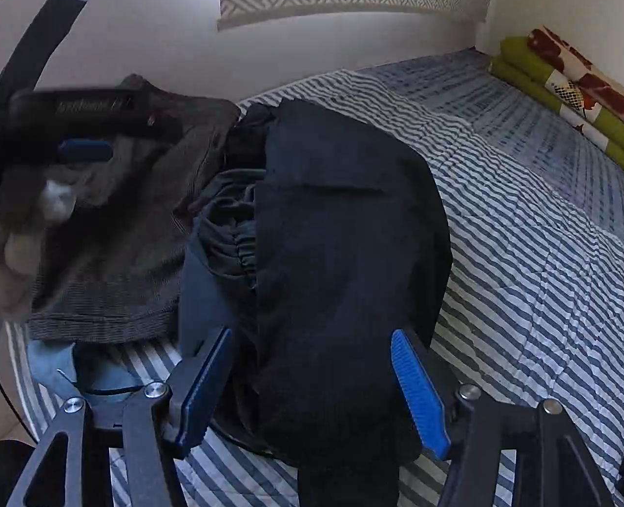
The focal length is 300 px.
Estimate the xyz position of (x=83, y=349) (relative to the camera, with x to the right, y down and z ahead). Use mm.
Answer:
(-266, 112, 265)

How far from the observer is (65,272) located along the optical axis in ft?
0.867

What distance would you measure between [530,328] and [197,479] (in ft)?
1.355

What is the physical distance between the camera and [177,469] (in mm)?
216

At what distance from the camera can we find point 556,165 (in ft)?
1.823

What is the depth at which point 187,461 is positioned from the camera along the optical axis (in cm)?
22.2

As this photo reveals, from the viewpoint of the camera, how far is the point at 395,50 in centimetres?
82.0

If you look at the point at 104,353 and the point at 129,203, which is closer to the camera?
the point at 104,353

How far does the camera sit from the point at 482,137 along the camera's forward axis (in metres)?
0.580

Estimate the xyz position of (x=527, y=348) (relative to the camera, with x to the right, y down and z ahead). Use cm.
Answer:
(26.4, 11.6, 28.8)

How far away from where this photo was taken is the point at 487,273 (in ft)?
1.151

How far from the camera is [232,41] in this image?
47.4 cm

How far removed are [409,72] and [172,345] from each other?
96.3cm

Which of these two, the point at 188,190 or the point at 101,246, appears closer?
the point at 101,246

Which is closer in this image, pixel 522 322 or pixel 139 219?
pixel 522 322

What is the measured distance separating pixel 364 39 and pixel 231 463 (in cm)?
96.9

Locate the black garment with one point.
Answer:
(339,256)

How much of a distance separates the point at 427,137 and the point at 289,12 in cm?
38.0
